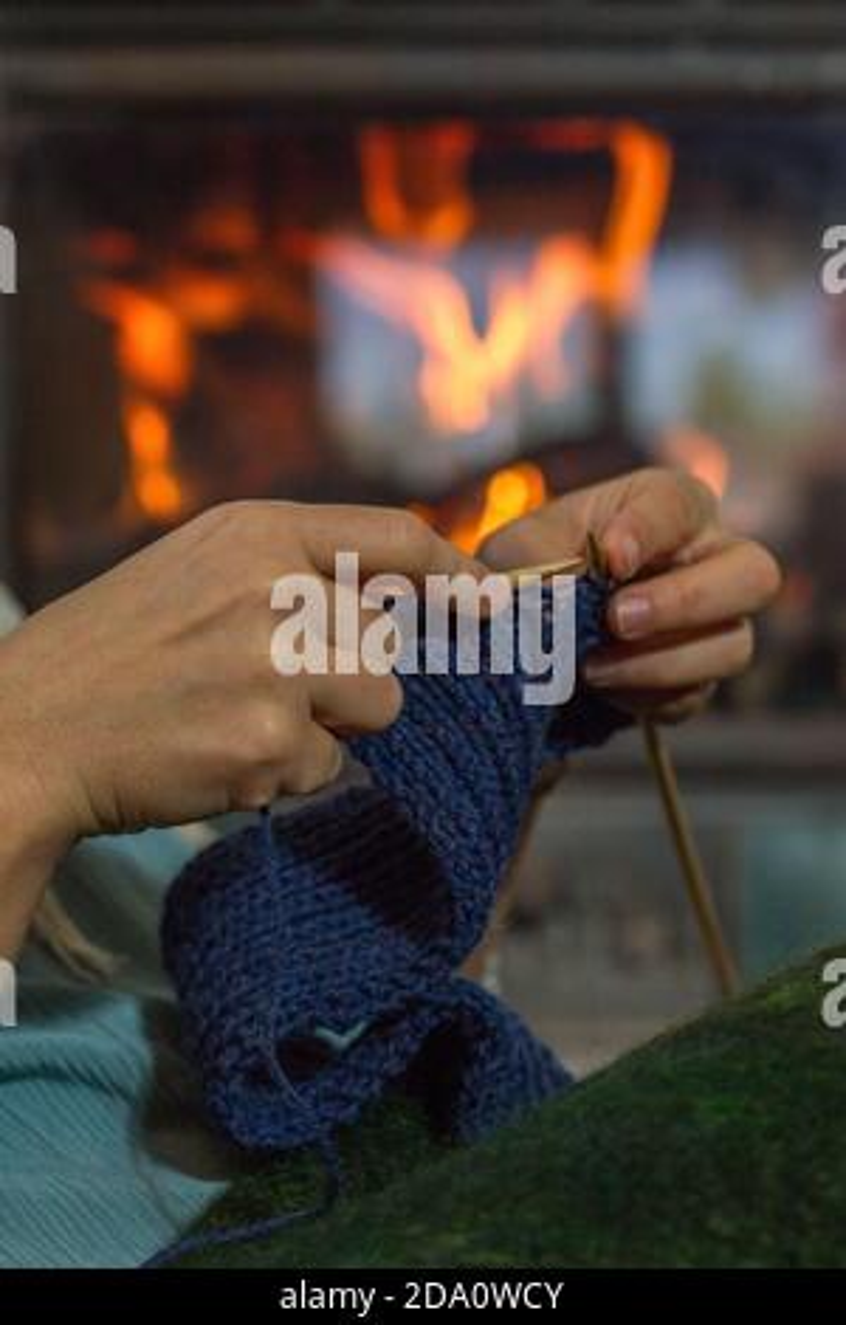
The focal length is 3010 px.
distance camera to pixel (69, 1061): 740 mm
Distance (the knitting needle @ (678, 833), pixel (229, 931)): 213 mm
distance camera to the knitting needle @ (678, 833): 923 mm
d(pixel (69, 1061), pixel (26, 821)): 67 mm
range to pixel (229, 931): 752 mm
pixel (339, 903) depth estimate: 764 mm
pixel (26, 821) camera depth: 711 mm
